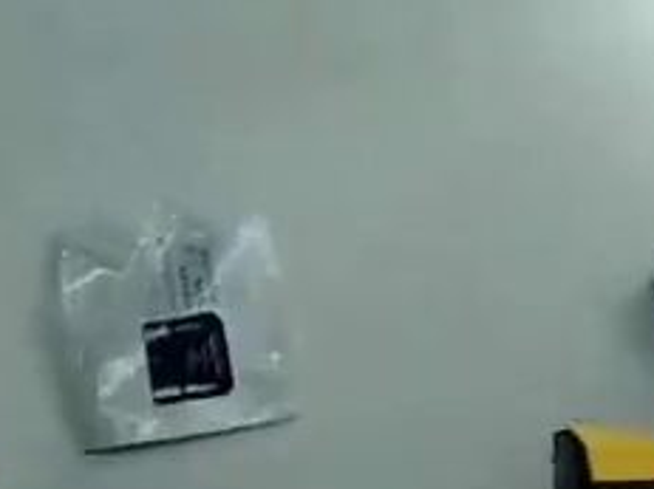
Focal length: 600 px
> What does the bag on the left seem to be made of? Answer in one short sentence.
It seems to be made of thin, clear plastic.
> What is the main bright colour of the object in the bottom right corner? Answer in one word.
Yellow
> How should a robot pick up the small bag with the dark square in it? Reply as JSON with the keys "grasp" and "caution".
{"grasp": "pinch a loose edge of the bag", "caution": "avoid squeezing the dark square inside"}
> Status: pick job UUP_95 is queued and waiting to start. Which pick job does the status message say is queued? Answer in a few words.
Pick job UUP_95
> Could you tell me whether the silver sachet at pixel [168, 334] would fit into a gap 3 centimetres wide?
No.
